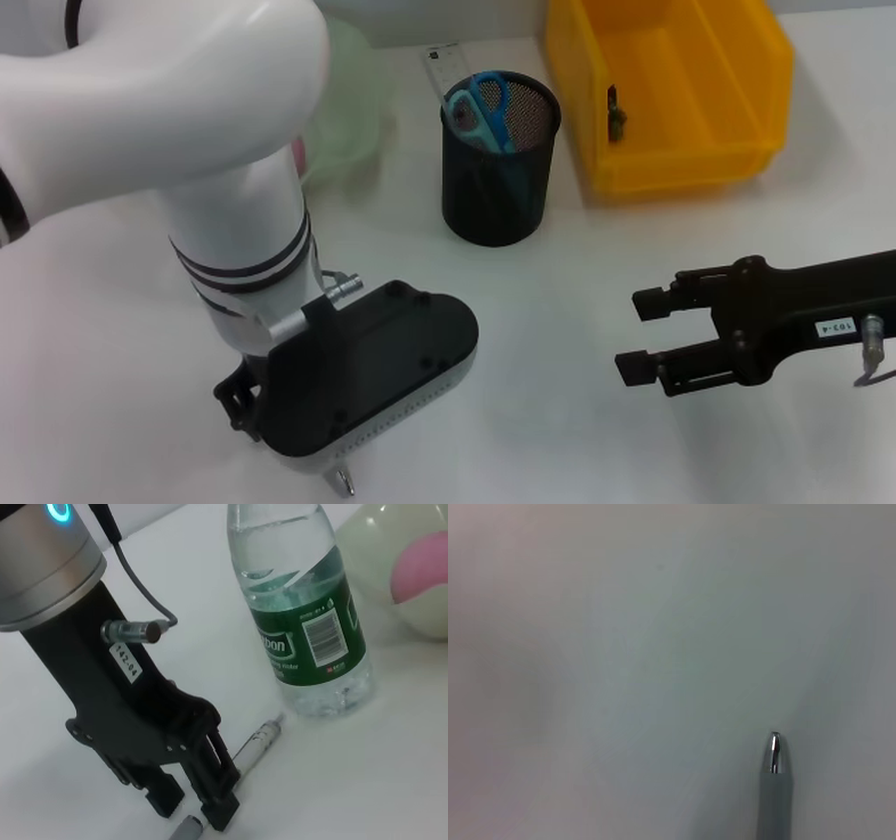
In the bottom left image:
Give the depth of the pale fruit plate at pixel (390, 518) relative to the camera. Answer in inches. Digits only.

20.9

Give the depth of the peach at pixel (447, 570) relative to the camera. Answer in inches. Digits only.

16.6

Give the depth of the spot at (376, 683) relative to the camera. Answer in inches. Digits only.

17.4

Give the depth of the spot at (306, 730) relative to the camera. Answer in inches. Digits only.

16.8

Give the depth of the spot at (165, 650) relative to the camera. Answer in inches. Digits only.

22.9

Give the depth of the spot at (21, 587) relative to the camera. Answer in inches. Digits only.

10.9

